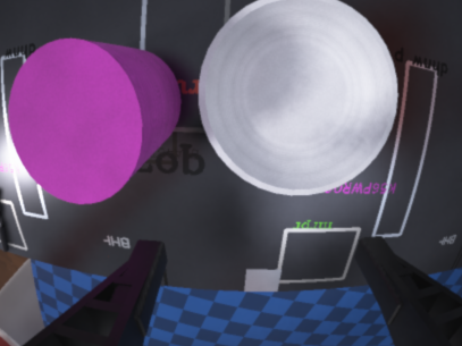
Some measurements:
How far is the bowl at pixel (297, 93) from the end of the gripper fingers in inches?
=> About 3.1 in
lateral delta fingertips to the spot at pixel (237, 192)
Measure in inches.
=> 0.3 in left
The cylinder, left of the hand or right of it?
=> Left
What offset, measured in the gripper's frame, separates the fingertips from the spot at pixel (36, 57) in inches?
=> 2.9 in left, 2.5 in up, 0.5 in forward
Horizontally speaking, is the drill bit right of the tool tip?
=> Nope
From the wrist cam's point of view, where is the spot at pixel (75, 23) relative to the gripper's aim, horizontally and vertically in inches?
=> 3.8 in left, 3.3 in up
